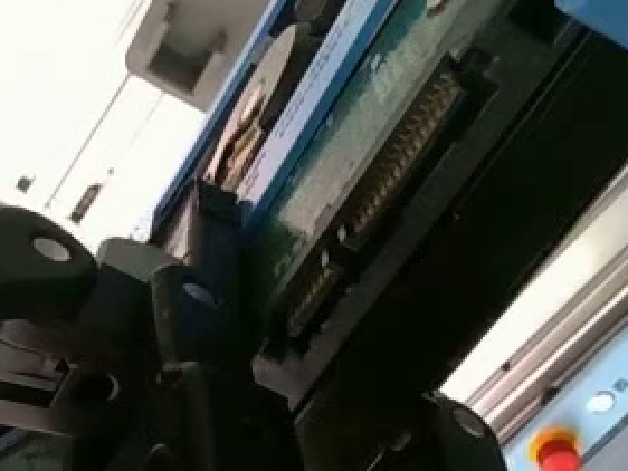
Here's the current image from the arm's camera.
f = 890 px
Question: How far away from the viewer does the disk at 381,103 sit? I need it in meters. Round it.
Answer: Approx. 0.13 meters.

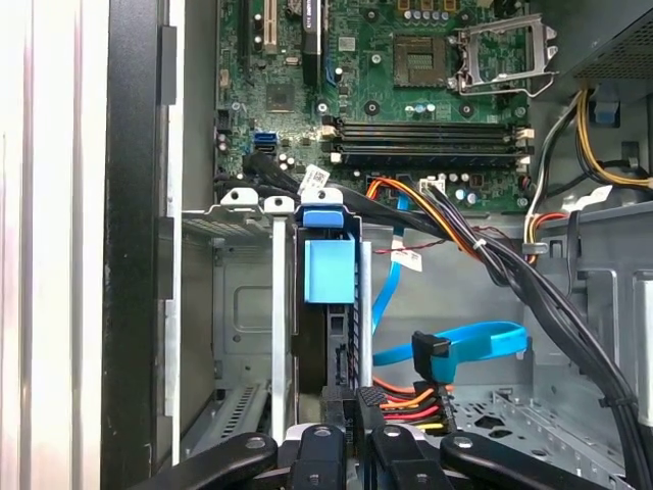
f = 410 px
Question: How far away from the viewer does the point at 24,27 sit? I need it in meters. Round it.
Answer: Approx. 0.33 meters.

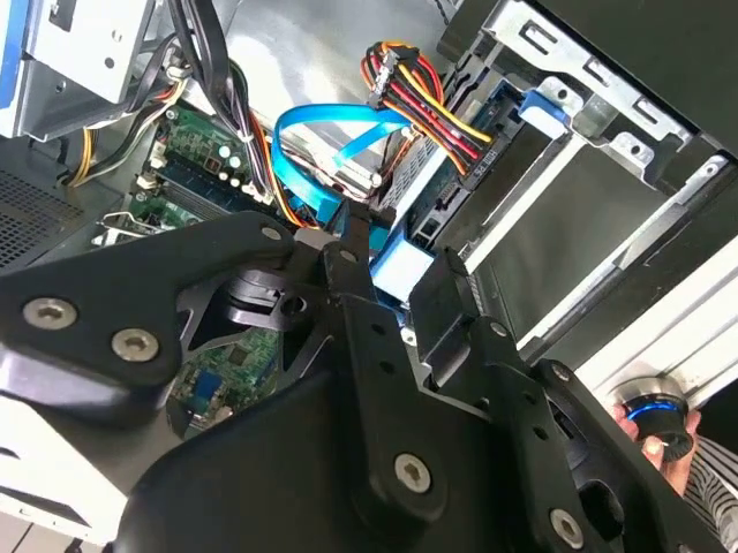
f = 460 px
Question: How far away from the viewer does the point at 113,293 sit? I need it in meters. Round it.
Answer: Approx. 0.07 meters.

